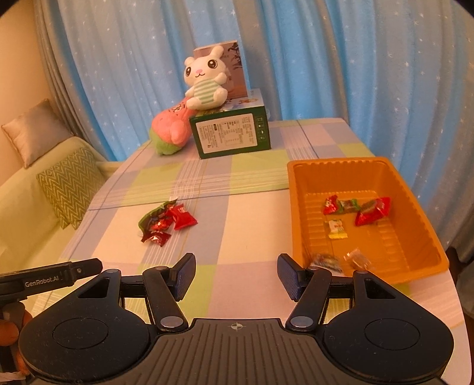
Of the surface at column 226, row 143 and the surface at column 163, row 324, the surface at column 163, row 324 is higher.
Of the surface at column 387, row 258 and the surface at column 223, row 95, the surface at column 387, row 258 is lower.
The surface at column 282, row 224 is 0.0cm above the table.
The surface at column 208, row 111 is 13.0cm above the table.
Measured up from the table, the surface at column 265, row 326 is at 23.1cm.
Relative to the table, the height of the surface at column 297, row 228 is 6.6cm.
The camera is 29.3cm above the table.
